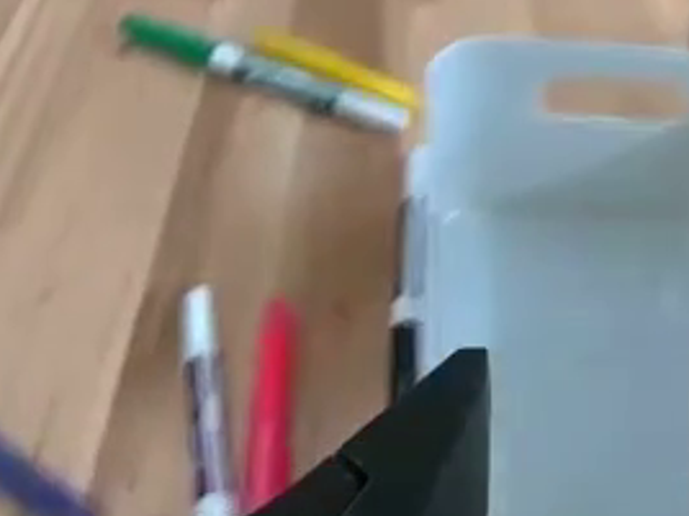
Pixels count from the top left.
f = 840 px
- How far does the green marker at pixel (235, 57) lie from the point of view of this shot?
[a] 0.374 metres
[b] 0.214 metres
[c] 0.070 metres
[d] 0.122 metres
- [a] 0.374 metres
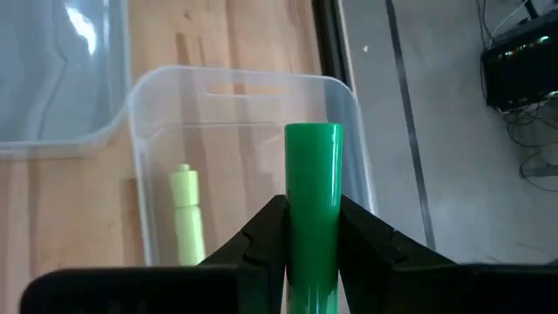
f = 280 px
- How far does the green plastic marker pen at pixel (313, 178) lie from the point of view of this shot?
[a] 0.055 metres
[b] 0.026 metres
[c] 0.080 metres
[d] 0.038 metres
- [c] 0.080 metres
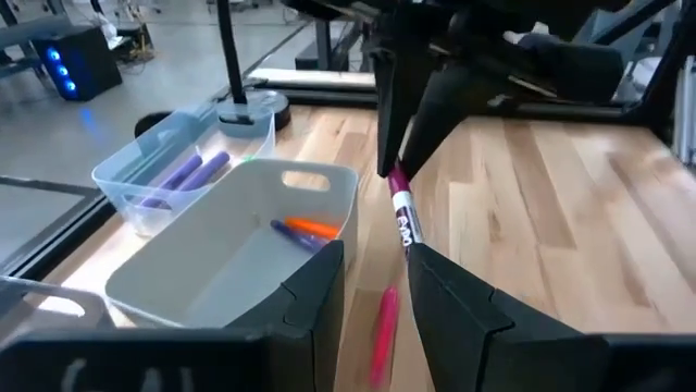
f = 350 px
- How far does the orange marker at pixel (313, 228) lie from the point of view of this shot?
[a] 0.836 metres
[b] 0.386 metres
[c] 0.082 metres
[d] 0.178 metres
- [b] 0.386 metres
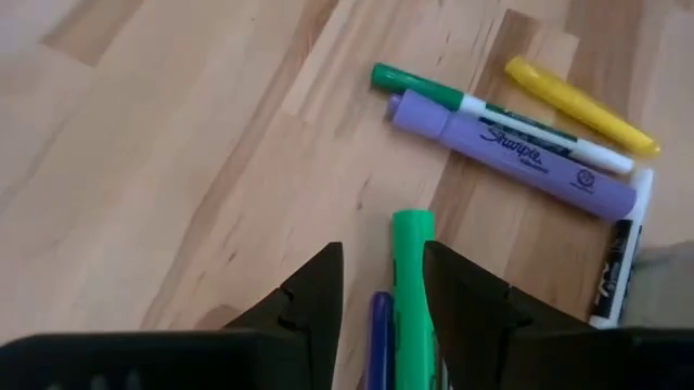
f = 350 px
- How far does the purple marker at pixel (510, 154) lie from the point of view of this shot?
[a] 0.159 metres
[b] 0.084 metres
[c] 0.024 metres
[d] 0.045 metres
- [a] 0.159 metres
